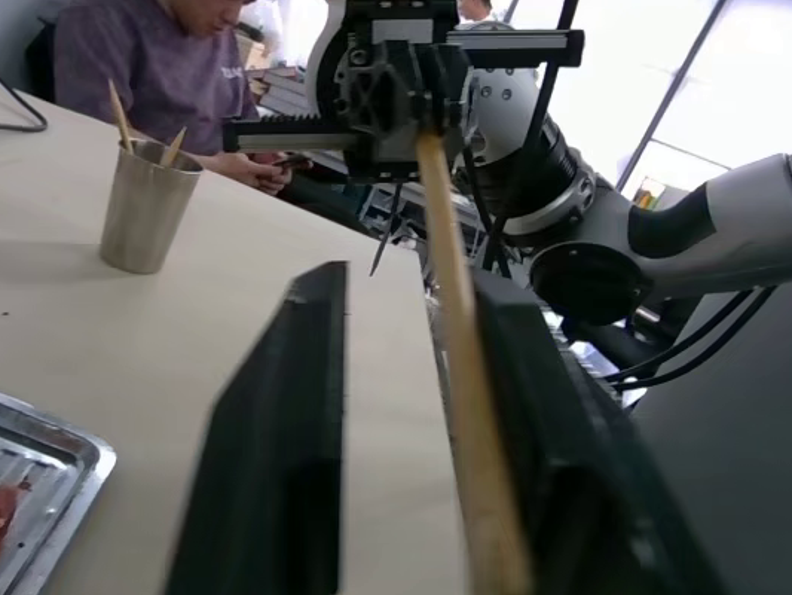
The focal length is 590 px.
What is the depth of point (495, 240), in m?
0.322
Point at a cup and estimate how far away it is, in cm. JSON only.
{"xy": [152, 204], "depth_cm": 41.6}
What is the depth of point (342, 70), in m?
0.205
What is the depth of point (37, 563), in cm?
19.8
